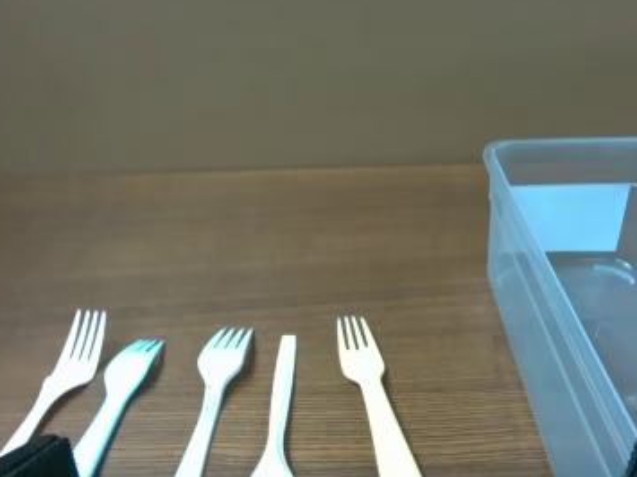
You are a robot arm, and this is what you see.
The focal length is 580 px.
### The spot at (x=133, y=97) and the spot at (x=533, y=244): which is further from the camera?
The spot at (x=133, y=97)

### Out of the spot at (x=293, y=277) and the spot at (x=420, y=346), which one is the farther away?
The spot at (x=293, y=277)

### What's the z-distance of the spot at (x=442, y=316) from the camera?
Roughly 39.3 cm

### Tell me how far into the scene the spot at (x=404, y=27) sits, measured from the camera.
Roughly 55.5 cm

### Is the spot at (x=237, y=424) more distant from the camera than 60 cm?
No

